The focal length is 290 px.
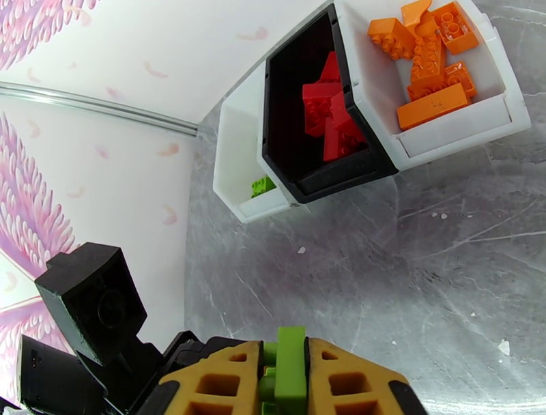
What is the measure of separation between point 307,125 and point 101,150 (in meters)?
0.631

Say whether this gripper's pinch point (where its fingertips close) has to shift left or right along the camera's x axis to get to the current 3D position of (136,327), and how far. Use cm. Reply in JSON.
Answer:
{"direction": "left", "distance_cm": 7.3}

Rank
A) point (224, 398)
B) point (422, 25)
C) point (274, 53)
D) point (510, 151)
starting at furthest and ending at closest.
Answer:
point (274, 53), point (422, 25), point (510, 151), point (224, 398)

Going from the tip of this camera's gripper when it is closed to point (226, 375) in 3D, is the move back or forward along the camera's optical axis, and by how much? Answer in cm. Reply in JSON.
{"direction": "back", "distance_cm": 2.4}

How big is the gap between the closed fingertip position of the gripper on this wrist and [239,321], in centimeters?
36.3

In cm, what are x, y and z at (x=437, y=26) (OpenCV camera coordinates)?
(14.3, -16.7, 18.8)

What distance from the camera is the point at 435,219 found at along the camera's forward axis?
0.208 meters

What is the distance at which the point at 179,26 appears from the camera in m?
0.454

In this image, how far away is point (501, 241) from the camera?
157 millimetres

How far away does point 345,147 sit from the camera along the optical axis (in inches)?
10.55

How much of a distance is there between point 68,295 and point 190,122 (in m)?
0.805

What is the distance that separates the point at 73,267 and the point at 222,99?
24.46 inches

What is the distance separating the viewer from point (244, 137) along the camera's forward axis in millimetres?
421

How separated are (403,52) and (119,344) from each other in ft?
1.031

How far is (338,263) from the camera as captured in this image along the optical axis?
0.943ft

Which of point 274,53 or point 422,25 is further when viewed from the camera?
point 274,53

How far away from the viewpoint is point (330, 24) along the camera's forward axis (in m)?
0.254

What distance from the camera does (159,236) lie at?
28.86 inches

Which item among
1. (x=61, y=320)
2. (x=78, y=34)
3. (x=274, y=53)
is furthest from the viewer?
(x=78, y=34)

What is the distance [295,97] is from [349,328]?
0.265m

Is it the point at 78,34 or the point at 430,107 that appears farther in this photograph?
the point at 78,34

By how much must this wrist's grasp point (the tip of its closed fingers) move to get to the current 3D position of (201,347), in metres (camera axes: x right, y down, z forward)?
(-0.046, 0.028, 0.051)

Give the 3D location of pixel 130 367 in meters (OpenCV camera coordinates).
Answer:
(-0.084, 0.089, 0.124)

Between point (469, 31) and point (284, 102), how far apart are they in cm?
22.0

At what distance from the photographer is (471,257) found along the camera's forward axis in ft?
0.578

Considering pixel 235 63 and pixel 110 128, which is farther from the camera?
pixel 110 128

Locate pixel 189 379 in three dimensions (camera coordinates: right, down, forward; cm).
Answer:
(-2.3, 4.4, 6.1)
